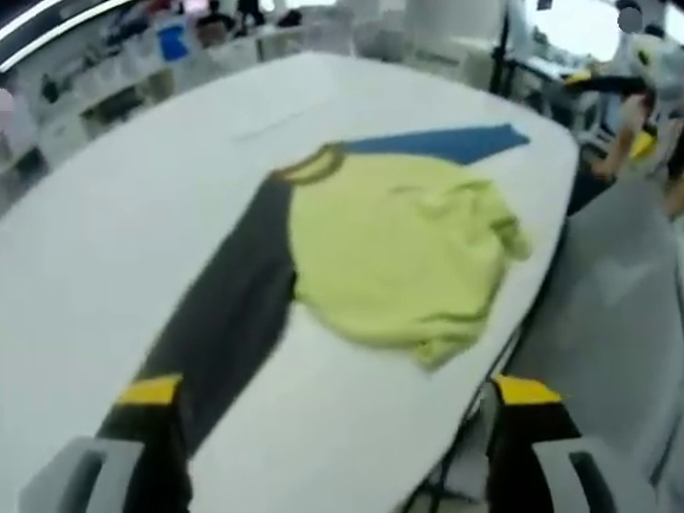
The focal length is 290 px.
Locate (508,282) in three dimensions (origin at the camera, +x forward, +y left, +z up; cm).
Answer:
(30.9, -19.6, -3.0)

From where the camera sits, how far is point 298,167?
0.455m

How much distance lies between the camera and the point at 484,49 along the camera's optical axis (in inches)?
65.43

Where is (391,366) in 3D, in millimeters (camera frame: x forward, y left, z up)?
(253, -46, -100)

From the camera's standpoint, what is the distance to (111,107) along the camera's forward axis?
1988 mm

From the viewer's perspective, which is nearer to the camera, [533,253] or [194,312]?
[194,312]

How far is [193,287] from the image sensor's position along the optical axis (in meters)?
0.310

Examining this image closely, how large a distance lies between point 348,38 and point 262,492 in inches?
115.13

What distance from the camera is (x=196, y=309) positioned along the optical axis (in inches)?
11.43

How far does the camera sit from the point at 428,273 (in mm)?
312

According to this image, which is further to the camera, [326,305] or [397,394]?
[326,305]

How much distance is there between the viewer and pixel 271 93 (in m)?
0.723

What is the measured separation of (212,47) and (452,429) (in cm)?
260.8

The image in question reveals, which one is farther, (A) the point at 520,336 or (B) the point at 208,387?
(A) the point at 520,336

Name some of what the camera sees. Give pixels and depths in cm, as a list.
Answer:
- blue sleeve [443,144]: 50.8 cm
- dark grey sleeve [228,315]: 28.7 cm
- white table [89,253]: 35.0 cm

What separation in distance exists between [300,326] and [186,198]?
29.7 centimetres

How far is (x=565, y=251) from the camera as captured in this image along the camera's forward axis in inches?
13.51

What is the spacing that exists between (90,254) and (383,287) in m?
0.449
